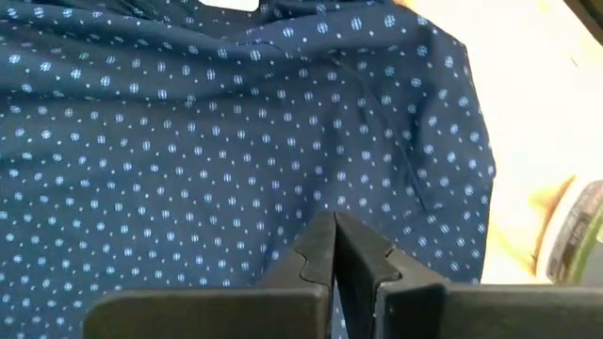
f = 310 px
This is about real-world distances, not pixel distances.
[INFO] Euclidean distance point column 508, row 70 to point column 279, row 23: 144 millimeters.
[INFO] distance from point column 502, row 319 to point column 192, row 206: 186 millimeters.
[INFO] range point column 529, row 272 to point column 525, row 276: 4 millimeters.
